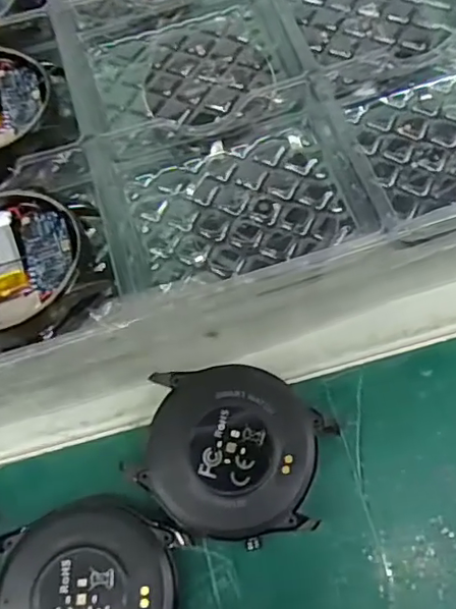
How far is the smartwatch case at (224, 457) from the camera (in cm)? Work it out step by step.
Opposite edges: (148, 431), (340, 431)
Real size ≈ 5.2 cm
Size in pixels = 340 - 148 = 192 px
Focal length ≈ 580 px
Distance = focal length × real size / size in pixels = 580 × 5.2 / 192 = 15.7 cm
